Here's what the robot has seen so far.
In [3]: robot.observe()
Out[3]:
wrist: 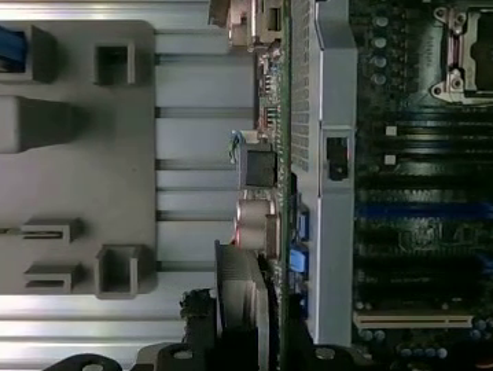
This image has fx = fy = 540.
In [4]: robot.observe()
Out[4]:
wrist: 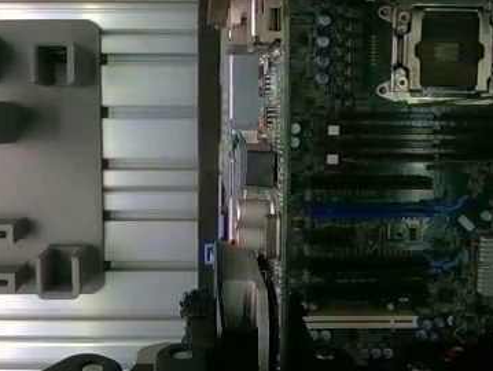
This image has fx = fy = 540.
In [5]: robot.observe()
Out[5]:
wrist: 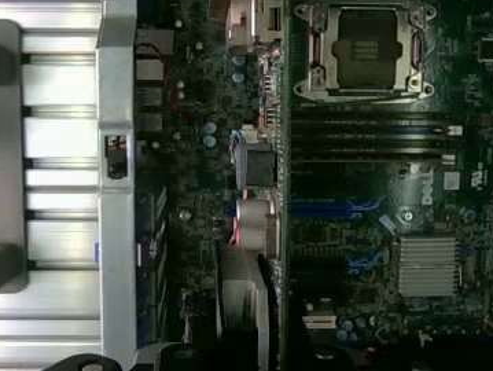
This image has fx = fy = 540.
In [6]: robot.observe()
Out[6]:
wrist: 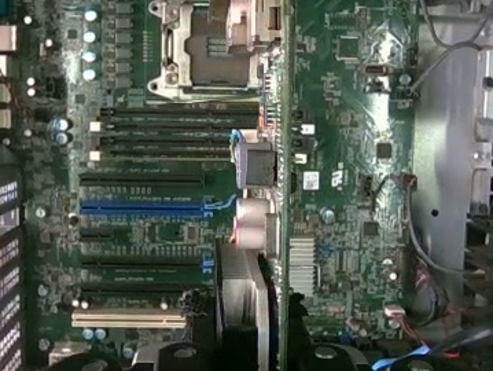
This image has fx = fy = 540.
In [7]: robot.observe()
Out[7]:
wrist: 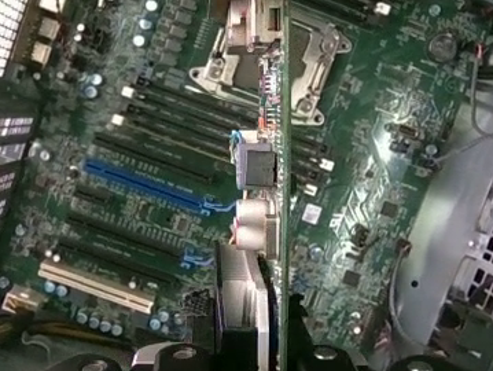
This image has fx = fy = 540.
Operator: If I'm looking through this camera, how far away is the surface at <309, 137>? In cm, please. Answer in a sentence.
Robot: The camera is separated from the surface at <309, 137> by 39.6 centimeters.
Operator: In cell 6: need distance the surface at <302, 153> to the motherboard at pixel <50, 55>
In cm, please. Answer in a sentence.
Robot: The 3D distance between the surface at <302, 153> and the motherboard at pixel <50, 55> comes to 19.3 centimeters.
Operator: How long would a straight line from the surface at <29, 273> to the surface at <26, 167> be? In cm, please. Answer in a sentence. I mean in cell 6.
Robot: distance from the surface at <29, 273> to the surface at <26, 167> is roughly 8.0 centimeters
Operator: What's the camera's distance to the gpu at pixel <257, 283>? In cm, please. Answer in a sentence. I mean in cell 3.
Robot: The camera depth at the gpu at pixel <257, 283> is 13.6 centimeters.
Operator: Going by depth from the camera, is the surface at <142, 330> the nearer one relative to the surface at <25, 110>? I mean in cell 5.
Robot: Yes.
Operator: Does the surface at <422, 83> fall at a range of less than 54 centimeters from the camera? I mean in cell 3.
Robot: Yes.
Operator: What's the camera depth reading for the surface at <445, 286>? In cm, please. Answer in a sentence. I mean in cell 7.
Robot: The camera sees the surface at <445, 286> at a depth of 43.6 centimeters.
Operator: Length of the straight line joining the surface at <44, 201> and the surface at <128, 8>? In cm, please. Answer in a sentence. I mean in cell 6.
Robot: As the crow flies, the surface at <44, 201> to the surface at <128, 8> is 15.2 centimeters.
